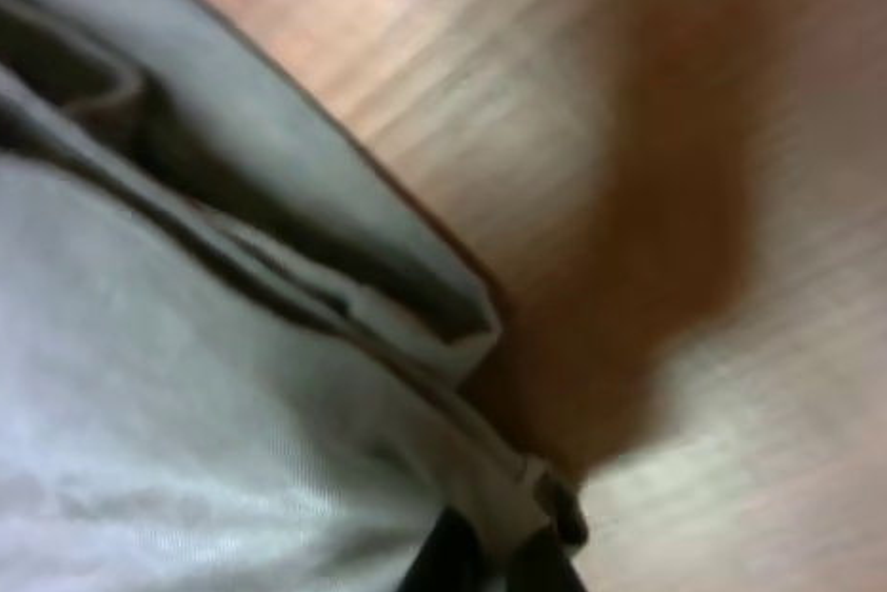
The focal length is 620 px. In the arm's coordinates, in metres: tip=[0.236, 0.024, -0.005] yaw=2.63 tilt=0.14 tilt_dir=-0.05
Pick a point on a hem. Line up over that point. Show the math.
Hem: pixel (507, 520)
Where the gripper would land: (495, 500)
Offset right in the picture ≈ 0.003 m
Offset up in the picture ≈ 0.010 m (measured in the arm's xy plane; from this camera angle, the point appears below the landing spot)
Picture right, in the arm's axes = (cos(yaw), sin(yaw)) = (cos(2.63), sin(2.63)) = (-0.872, 0.490)
Picture up, in the arm's axes = (-sin(yaw), cos(yaw)) = (-0.490, -0.872)
Move = offset right × picture right + offset up × picture up = 0.003 × (-0.872, 0.490) + 0.010 × (-0.490, -0.872) = (-0.008, -0.007) m
New position = tip + move = (0.236, 0.024) + (-0.008, -0.007) = (0.228, 0.017) m
Distance to move = √((-0.008)² + (-0.007)²) = 0.011 m
Lined up before moving (within 0.02 m)? 0.011 < 0.02, so yes
